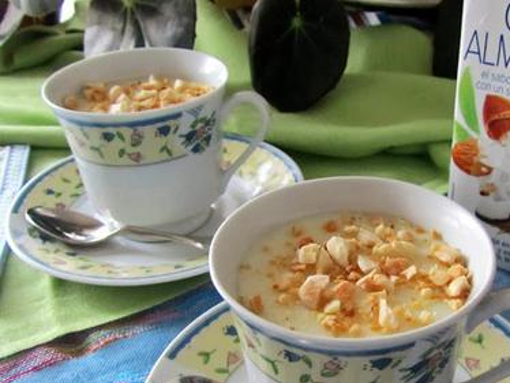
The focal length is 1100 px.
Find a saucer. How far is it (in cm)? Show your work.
Location: (130, 251)
Edges: (15, 251), (302, 177)
Span in the image = √((302 - 15)² + (251 - 177)²) = 296 px
Physical span ≈ 13.3 cm
Distance from the camera = focal length · physical span / span in the image = 1100 · 13.3 / 296 = 49.4 cm
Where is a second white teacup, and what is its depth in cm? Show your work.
Location: (152, 141)
Edges: (53, 75), (225, 187)
Span in the image = √((225 - 53)² + (187 - 75)²) = 205 px
Physical span ≈ 9.2 cm
Distance from the camera = focal length · physical span / span in the image = 1100 · 9.2 / 205 = 49.4 cm
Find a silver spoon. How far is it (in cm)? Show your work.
Location: (92, 228)
Edges: (26, 218), (207, 246)
Span in the image = √((207 - 26)² + (246 - 218)²) = 183 px
Physical span ≈ 8.4 cm
Distance from the camera = focal length · physical span / span in the image = 1100 · 8.4 / 183 = 50.5 cm
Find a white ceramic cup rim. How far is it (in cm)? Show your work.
Location: (370, 340)
Edges: (212, 274), (492, 277)
Span in the image = √((492 - 212)² + (277 - 274)²) = 280 px
Physical span ≈ 8.9 cm
Distance from the camera = focal length · physical span / span in the image = 1100 · 8.9 / 280 = 35.0 cm
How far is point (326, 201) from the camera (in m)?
0.416
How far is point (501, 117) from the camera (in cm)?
45.5
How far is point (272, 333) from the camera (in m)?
0.352
